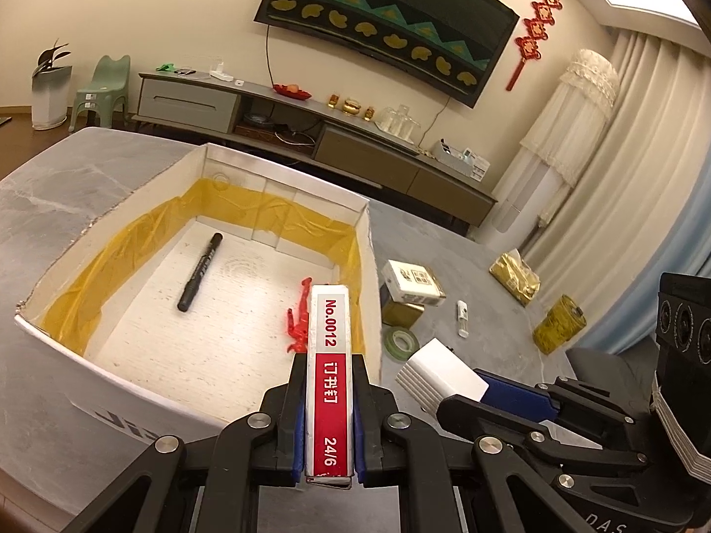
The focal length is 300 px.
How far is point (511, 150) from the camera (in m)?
1.75
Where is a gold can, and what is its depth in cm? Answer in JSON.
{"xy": [563, 322], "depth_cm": 47.0}
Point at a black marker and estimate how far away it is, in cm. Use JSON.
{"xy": [195, 280], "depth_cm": 31.1}
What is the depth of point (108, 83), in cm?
120.4
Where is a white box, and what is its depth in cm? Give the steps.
Position in the image: (328, 380)
Edges: (306, 386), (351, 386)
Size in pixels = 351 − 306 = 45 px
Actual size ≈ 1.4 cm
Depth = focal length × actual size / size in pixels = 300 × 1.4 / 45 = 9.3 cm
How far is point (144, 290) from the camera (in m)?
0.29
